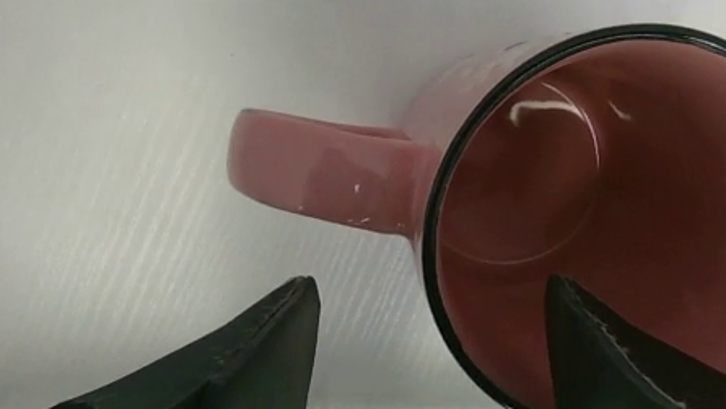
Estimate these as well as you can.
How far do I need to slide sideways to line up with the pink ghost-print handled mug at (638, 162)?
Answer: 68 mm right
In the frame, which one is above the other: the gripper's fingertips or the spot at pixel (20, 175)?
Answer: the spot at pixel (20, 175)
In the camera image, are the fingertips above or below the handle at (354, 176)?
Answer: below
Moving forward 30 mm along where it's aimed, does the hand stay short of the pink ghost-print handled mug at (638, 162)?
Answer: yes
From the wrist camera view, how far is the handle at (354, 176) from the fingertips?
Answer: 40 mm
